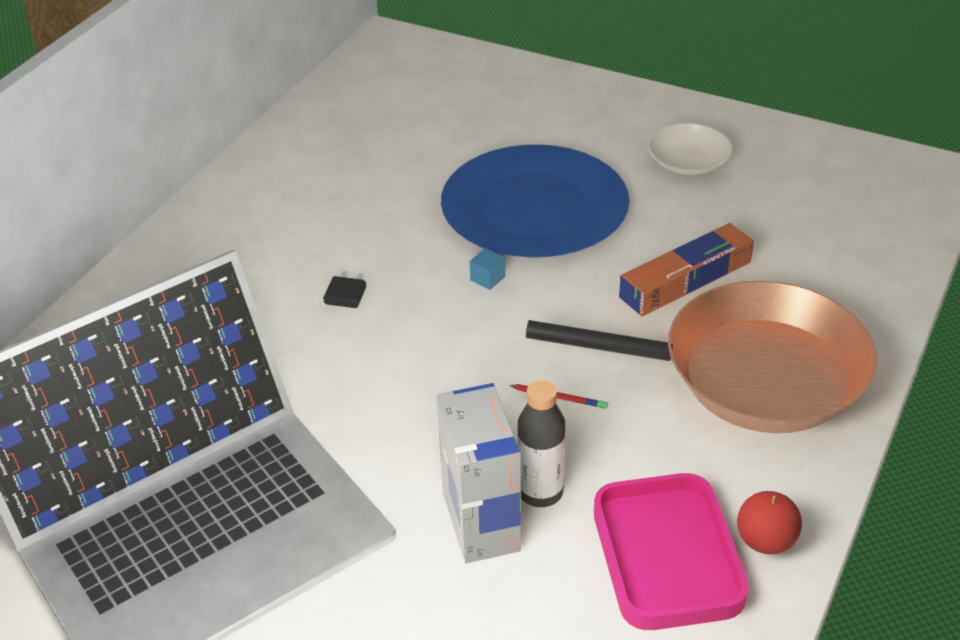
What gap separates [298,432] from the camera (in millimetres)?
1513

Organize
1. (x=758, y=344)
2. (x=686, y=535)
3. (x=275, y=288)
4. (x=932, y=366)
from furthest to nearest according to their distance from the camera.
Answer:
(x=932, y=366), (x=275, y=288), (x=758, y=344), (x=686, y=535)

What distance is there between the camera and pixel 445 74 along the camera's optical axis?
2.102m

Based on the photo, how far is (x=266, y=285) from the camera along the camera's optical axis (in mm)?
1727

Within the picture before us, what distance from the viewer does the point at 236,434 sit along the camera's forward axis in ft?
4.936

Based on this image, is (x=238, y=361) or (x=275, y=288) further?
(x=275, y=288)

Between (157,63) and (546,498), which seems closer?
(546,498)

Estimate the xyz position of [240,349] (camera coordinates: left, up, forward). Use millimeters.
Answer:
(268, -33, 1488)

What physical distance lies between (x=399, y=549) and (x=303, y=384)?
11.02 inches

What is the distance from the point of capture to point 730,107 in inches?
79.25

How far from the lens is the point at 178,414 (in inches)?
57.59

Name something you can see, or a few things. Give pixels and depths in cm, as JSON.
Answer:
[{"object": "laptop", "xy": [170, 467], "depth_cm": 146.9}, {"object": "block", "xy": [487, 269], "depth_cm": 168.9}]

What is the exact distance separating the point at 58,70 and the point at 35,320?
12.54 inches

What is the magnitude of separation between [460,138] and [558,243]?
298 millimetres

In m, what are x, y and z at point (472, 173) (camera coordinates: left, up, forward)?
(0.011, 0.207, 1.881)

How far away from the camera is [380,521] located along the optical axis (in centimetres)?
141.3

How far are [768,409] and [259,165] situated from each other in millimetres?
829

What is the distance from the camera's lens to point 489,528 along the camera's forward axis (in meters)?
1.355
